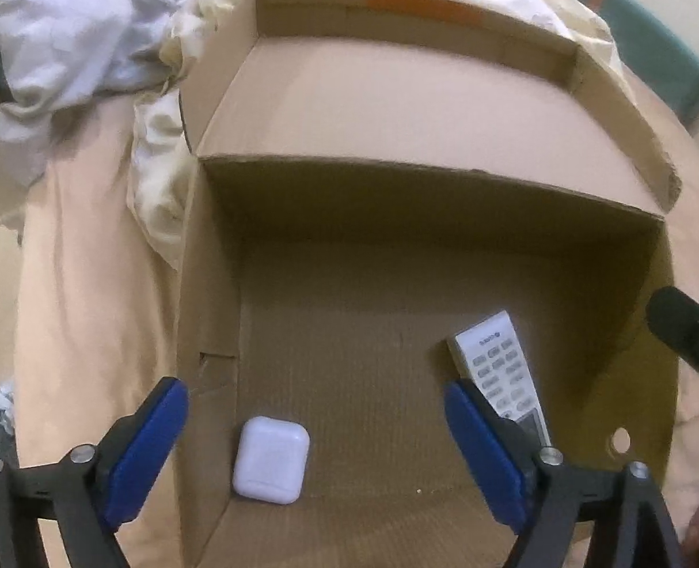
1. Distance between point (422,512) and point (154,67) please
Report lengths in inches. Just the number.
21.1
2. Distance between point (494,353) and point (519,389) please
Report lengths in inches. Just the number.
1.3
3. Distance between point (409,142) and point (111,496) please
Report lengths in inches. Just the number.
6.7
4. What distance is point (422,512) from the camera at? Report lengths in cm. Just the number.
18.6
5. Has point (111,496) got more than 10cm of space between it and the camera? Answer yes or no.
No.
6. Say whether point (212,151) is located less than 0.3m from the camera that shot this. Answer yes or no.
Yes.
